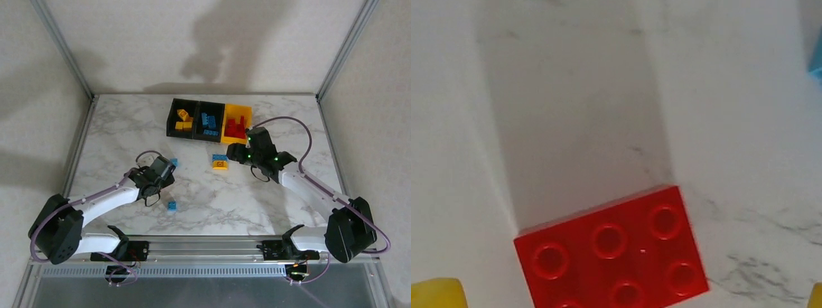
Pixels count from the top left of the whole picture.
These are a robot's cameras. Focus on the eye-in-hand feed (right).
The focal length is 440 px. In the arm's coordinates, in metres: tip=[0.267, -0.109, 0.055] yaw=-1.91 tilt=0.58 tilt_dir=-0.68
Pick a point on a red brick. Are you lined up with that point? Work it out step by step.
Red brick: pixel (613, 263)
Where the gripper would land: (618, 279)
Gap right in the image: about -0.001 m
Gap up in the image: about 0.004 m
Image right, in the arm's axes = (cos(yaw), sin(yaw)) = (cos(-1.91), sin(-1.91)) = (-0.333, -0.943)
Image up, in the arm's axes = (-sin(yaw), cos(yaw)) = (0.943, -0.333)
Move = gap right * image right + gap up * image up = -0.001 * (-0.333, -0.943) + 0.004 * (0.943, -0.333) = (0.004, 0.000) m
New position = tip + move = (0.267, -0.109) + (0.004, 0.000) = (0.271, -0.109) m
Length of the move = sqrt(0.004^2 + 0.000^2) = 0.004 m
Lined up (within 0.02 m)? 0.004 < 0.02, so yes
